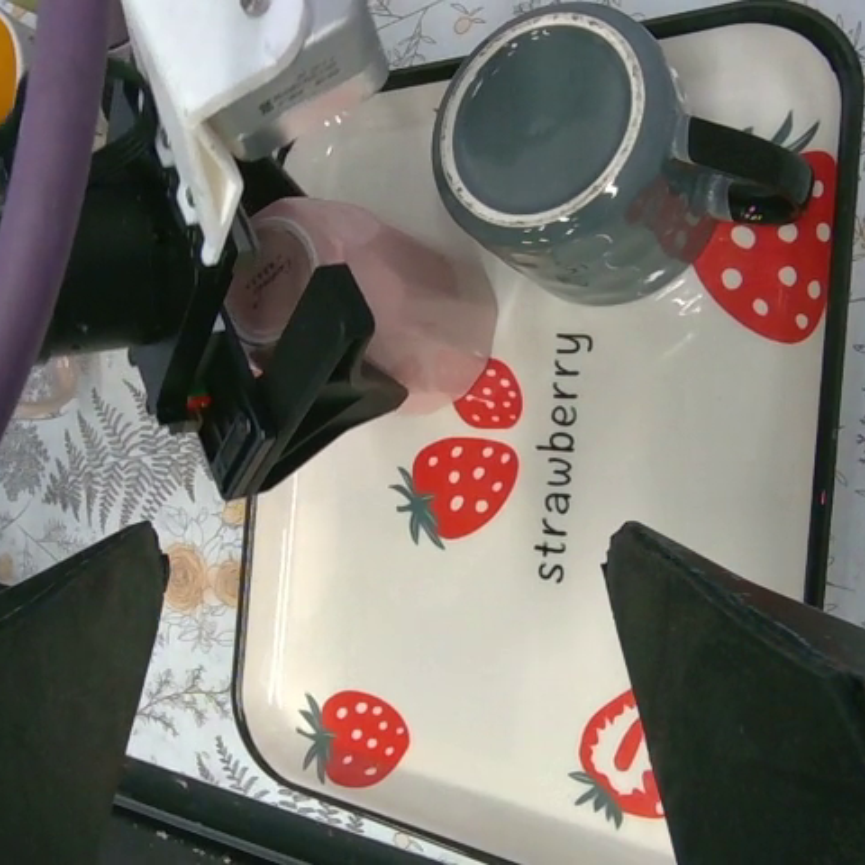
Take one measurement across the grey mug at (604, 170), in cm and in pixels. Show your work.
Actual span ≈ 11.1 cm
Endpoints: (468, 59), (698, 246)
Apparent span = √((698 − 468)² + (246 − 59)²) = 296 px
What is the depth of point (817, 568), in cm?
27.3
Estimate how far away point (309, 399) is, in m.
0.219
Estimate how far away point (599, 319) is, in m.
0.331
